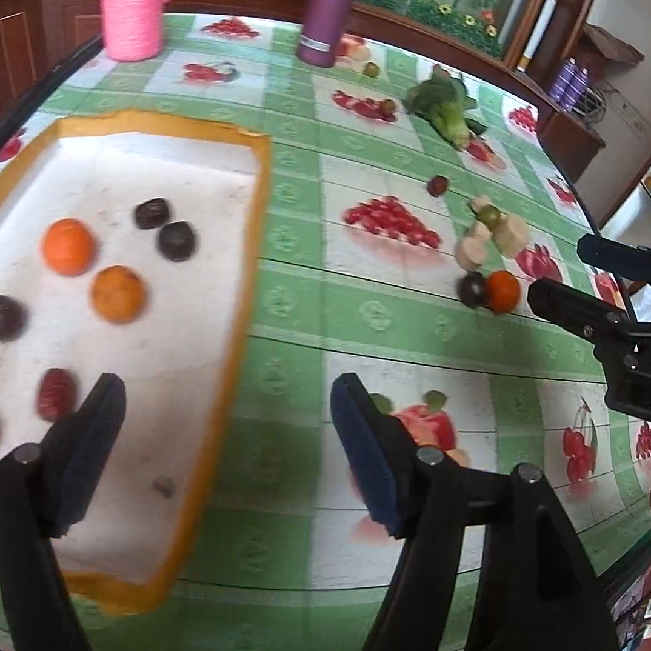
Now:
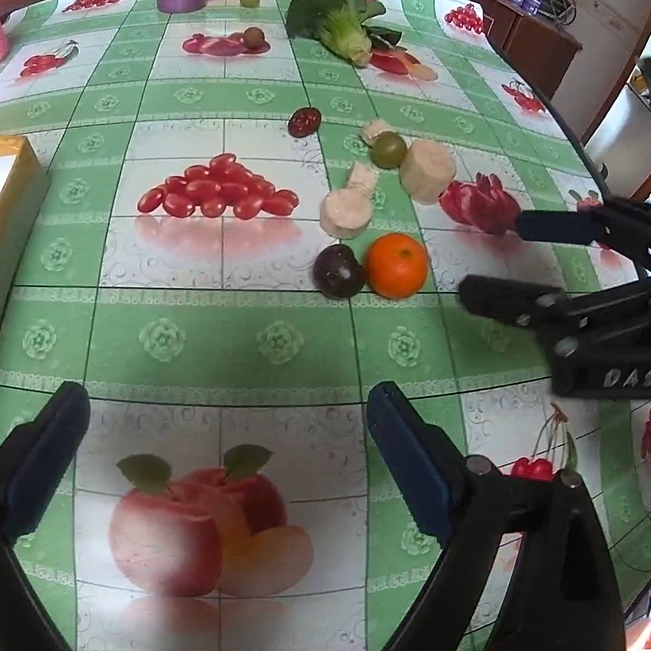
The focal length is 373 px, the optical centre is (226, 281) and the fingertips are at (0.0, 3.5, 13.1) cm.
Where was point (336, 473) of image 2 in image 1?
[480, 415]
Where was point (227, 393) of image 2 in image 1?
[418, 355]
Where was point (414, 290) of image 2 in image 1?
[510, 309]
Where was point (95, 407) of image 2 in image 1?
[334, 357]
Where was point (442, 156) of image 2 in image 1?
[522, 227]
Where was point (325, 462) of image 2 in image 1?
[474, 407]
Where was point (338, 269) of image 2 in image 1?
[473, 288]
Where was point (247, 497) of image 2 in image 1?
[437, 426]
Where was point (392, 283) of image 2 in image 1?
[501, 301]
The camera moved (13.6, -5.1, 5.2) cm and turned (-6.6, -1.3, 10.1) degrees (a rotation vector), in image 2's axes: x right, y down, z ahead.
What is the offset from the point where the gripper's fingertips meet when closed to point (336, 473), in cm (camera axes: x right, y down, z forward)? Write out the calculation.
Same point in image 1: (480, 415)
Lens distortion: too large to triangulate
Estimated depth ~ 14.7 cm
Right of the camera ~ 5.0 cm
Down from the camera ~ 8.7 cm
From the fingertips = (right, down, depth) - fingertips = (5.0, 8.7, 14.7) - (0.0, 3.5, 13.1) = (5.0, 5.2, 1.6) cm
Between the fingers? no
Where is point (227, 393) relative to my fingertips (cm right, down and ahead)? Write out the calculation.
Same point in image 1: (418, 355)
Lens distortion: too large to triangulate
Estimated depth ~ 16.6 cm
Right of the camera = (x - centre x) * depth / focal length = (227 - 226) * 16.6 / 373 = 0.0 cm
Down from the camera = (y - centre y) * depth / focal length = (393 - 281) * 16.6 / 373 = 5.0 cm
From the fingertips = (right, down, depth) - fingertips = (0.0, 5.0, 16.6) - (0.0, 3.5, 13.1) = (0.0, 1.5, 3.5) cm
Between the fingers? no
